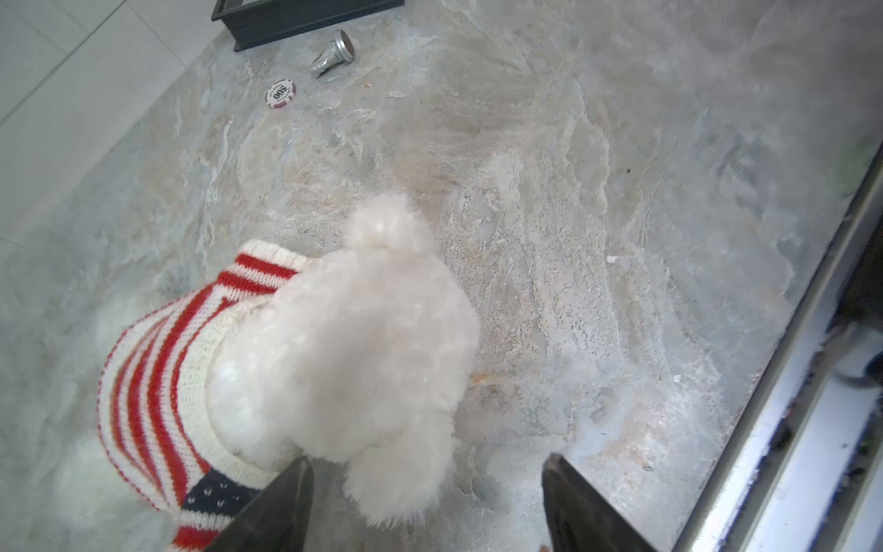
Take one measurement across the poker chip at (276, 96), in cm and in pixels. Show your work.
True size ≈ 4.0 cm
Opposite edges: (266, 104), (293, 83)
Apparent size = √((293 - 266)² + (104 - 83)²) = 34 px
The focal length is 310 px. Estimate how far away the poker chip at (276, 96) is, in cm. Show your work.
Distance from the camera = focal length × true size / apparent size = 310 × 4.0 / 34 = 36.5 cm
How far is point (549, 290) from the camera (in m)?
0.229
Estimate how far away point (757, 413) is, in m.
0.179
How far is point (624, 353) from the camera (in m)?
0.205
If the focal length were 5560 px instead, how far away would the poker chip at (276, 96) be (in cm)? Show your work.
Distance from the camera = focal length × true size / apparent size = 5560 × 4.0 / 34 = 654.1 cm
